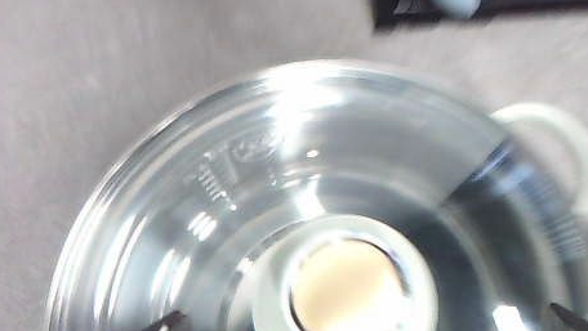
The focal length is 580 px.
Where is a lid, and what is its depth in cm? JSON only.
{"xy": [362, 250], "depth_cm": 20.9}
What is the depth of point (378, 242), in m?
0.211
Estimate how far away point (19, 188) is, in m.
0.404
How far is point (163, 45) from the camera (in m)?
0.446
